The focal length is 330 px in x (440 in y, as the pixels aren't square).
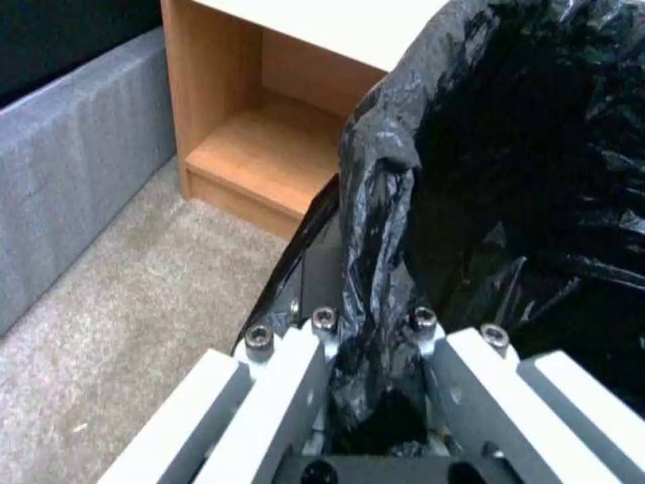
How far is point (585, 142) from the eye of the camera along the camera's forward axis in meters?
0.176

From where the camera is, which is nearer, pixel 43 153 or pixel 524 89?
pixel 524 89

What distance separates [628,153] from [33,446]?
554 mm

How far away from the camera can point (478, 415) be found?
0.076 metres

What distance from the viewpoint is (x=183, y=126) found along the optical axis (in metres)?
0.557

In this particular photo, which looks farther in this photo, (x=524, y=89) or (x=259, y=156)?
(x=259, y=156)

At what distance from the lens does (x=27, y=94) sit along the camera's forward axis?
414mm

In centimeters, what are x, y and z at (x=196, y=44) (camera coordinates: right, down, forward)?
(-20.2, -23.8, 53.0)

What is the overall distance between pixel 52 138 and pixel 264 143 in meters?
0.332

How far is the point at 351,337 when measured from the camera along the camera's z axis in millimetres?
94

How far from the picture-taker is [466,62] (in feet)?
0.435

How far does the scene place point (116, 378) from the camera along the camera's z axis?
416mm

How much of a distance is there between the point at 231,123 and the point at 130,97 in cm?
18.7

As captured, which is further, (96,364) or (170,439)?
(96,364)

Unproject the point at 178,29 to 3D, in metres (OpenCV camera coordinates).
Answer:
(-0.211, -0.234, 0.483)

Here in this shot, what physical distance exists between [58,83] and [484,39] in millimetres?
538

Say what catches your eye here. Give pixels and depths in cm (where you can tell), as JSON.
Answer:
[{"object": "nightstand", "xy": [269, 134], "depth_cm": 67.4}, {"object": "black bag", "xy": [376, 202]}]

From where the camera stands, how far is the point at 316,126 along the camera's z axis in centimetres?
72.6
